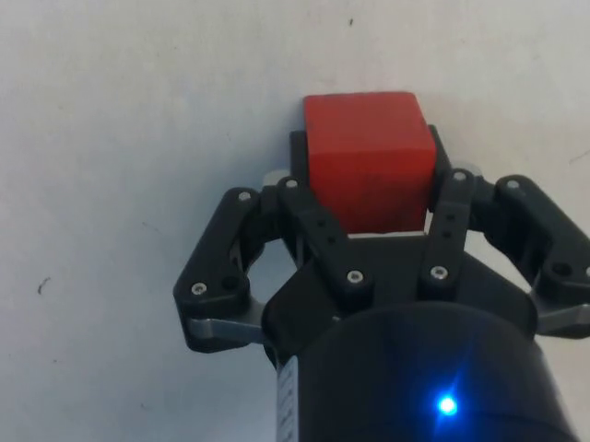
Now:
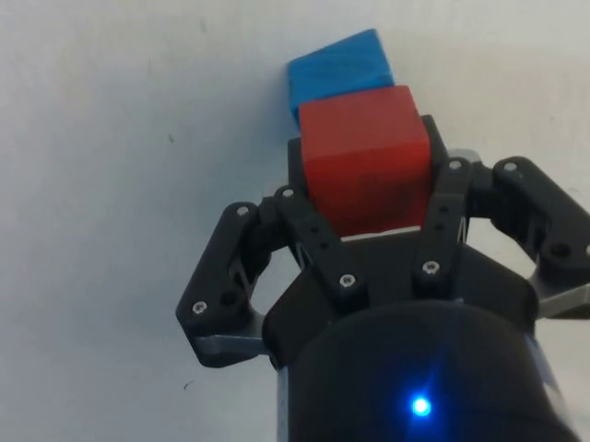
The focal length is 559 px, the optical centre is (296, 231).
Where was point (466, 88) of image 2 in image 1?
out of view
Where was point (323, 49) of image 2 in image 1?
out of view
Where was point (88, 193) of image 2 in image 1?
out of view
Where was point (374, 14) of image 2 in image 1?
out of view
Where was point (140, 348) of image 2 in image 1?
out of view
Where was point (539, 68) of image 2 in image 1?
out of view
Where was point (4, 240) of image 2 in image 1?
out of view
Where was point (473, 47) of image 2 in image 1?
out of view
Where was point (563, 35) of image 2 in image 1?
out of view
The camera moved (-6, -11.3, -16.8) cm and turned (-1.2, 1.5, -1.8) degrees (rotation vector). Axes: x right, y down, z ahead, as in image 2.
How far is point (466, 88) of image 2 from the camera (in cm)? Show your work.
Same point in image 1: out of view, so can't triangulate
Depth ≈ 31.5 cm
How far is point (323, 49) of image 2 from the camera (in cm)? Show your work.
Same point in image 1: out of view, so can't triangulate
Depth ≈ 29.2 cm
